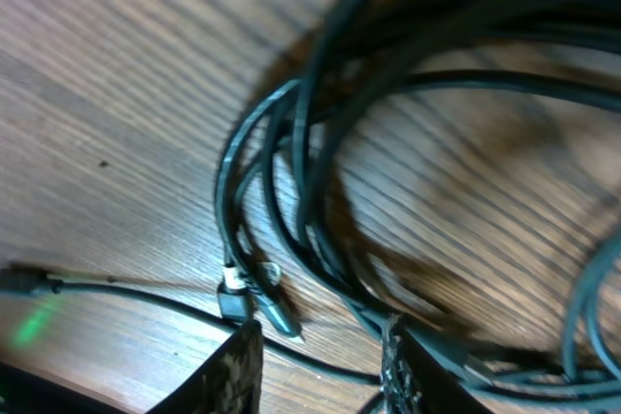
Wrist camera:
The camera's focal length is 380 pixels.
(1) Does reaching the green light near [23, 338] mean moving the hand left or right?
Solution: Going by the photo, left.
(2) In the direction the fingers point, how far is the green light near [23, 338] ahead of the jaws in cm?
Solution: 11.4cm or so.
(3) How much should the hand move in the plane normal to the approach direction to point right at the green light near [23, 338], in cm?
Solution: Shift 20.3cm to the left and 11.7cm down.
